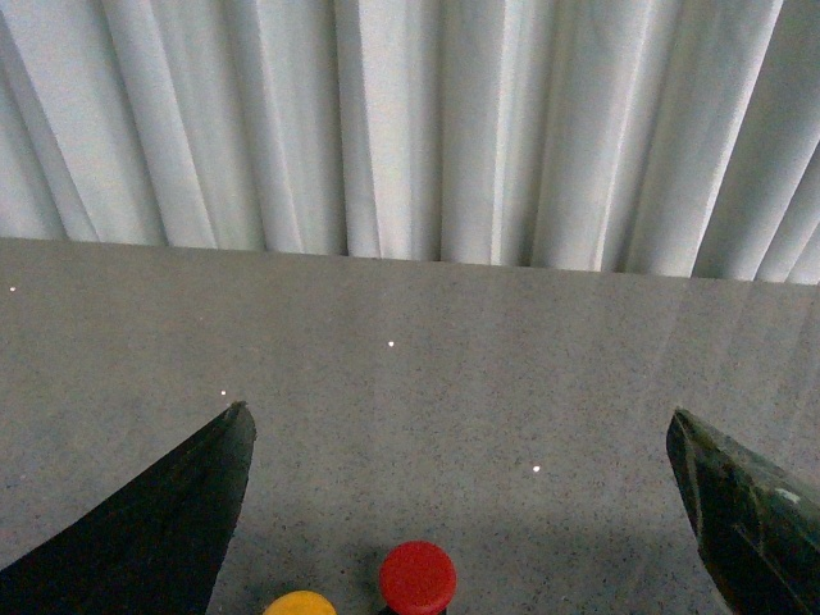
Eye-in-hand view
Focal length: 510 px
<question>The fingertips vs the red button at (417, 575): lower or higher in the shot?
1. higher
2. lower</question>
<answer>1</answer>
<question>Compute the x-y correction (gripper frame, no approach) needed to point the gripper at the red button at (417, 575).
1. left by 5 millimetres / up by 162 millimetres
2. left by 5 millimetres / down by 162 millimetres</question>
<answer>2</answer>
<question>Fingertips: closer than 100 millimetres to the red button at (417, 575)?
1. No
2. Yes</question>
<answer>1</answer>
